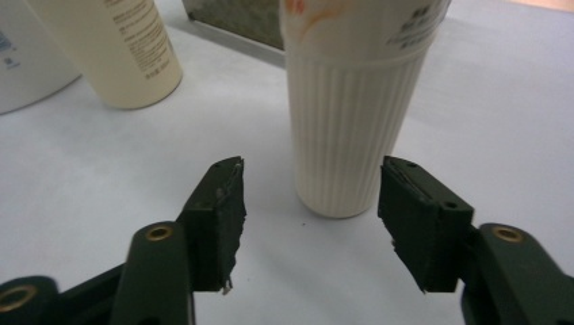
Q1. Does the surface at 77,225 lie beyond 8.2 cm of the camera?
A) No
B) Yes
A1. B

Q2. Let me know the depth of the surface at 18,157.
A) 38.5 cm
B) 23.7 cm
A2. B

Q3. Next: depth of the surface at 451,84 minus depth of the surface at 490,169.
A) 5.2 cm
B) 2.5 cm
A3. A

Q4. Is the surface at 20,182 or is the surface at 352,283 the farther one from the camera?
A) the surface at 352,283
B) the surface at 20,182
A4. B

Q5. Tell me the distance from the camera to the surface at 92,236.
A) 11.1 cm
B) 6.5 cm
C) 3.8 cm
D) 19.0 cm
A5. D

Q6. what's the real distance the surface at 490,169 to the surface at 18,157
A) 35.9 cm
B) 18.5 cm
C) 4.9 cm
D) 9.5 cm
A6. A

